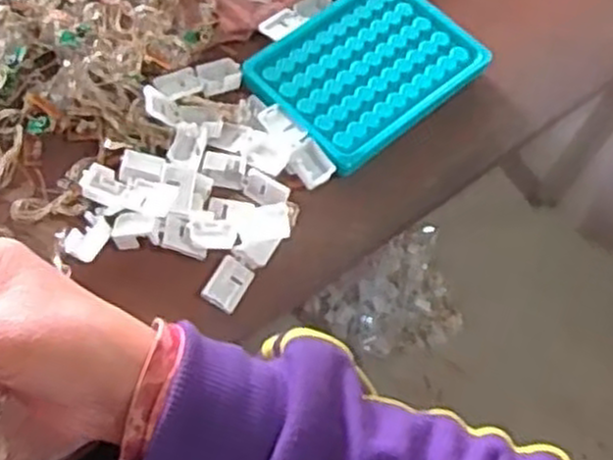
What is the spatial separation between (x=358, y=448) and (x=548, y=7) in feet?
1.22

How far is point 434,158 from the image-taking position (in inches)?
19.56

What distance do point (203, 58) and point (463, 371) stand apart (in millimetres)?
809

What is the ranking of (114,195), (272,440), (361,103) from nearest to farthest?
(272,440) → (114,195) → (361,103)

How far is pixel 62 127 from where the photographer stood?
0.47 metres

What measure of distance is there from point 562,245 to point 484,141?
85.8 cm

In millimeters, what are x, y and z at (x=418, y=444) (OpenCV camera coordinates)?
(41, 82, 325)

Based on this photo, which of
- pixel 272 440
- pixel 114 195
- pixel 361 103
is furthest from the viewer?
pixel 361 103

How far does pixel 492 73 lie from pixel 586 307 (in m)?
0.84

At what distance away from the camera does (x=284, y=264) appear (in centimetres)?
45.5

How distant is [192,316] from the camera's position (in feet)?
1.45

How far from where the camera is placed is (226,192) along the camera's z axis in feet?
1.54

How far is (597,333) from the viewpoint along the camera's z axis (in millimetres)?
1266

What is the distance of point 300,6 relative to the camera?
0.53 metres

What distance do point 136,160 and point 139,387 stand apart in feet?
0.62

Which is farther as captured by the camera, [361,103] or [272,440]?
[361,103]

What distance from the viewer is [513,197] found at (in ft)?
4.37

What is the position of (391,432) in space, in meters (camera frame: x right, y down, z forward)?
(0.031, 0.078, 0.326)

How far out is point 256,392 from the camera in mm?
314

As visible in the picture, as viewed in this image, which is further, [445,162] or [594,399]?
[594,399]

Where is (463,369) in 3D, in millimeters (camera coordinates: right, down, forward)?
(216, 195, 1198)

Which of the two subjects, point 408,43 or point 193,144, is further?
point 408,43

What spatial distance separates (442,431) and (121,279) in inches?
7.67
